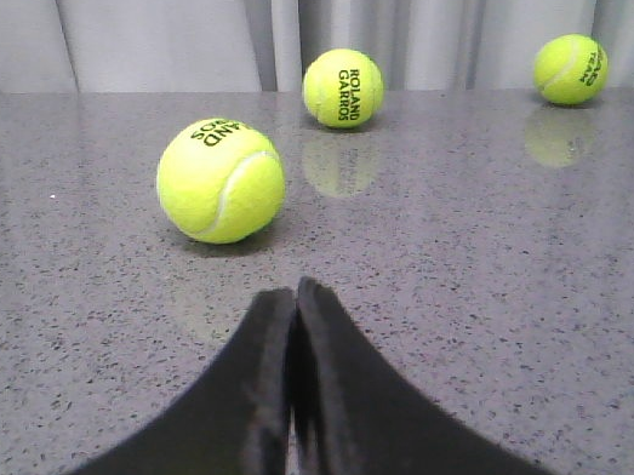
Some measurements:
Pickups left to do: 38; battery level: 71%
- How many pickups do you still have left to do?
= I have 38 pickups left to do.
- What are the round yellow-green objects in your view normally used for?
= They are normally used for playing tennis.
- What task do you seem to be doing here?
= I seem to be reaching towards the balls, perhaps to pick one up.
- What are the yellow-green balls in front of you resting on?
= A speckled grey surface
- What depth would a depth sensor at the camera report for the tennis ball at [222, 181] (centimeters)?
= 29.5
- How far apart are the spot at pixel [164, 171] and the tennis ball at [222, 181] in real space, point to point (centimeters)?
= 3.5
